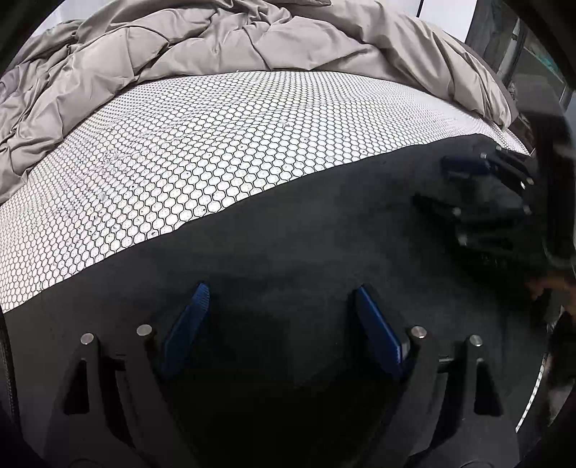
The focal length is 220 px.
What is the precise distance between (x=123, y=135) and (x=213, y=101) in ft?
0.343

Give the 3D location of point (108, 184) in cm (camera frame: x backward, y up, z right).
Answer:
(-13.8, 3.7, -14.2)

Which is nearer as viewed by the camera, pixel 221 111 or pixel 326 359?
pixel 326 359

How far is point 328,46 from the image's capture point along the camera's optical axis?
0.256 meters

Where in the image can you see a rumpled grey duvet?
[180,46]

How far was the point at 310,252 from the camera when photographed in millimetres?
122

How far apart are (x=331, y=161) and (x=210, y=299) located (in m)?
0.131

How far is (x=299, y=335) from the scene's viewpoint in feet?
0.334

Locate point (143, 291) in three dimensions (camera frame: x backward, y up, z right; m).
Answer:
(-0.106, -0.035, -0.079)

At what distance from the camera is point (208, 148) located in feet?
0.534

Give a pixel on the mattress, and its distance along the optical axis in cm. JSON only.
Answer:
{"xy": [202, 144], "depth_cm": 16.6}

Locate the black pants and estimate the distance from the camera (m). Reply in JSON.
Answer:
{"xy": [288, 237], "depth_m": 0.125}

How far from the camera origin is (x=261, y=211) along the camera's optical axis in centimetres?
13.2

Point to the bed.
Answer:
(474,87)

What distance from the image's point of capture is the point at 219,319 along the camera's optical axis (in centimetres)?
10.3

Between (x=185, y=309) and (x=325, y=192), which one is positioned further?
(x=325, y=192)

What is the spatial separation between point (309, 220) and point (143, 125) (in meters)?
0.197

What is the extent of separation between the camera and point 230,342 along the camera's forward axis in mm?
99

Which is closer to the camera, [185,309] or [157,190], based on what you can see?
[185,309]

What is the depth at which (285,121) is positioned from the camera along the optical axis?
0.191 m

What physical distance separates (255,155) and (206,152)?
0.039 m
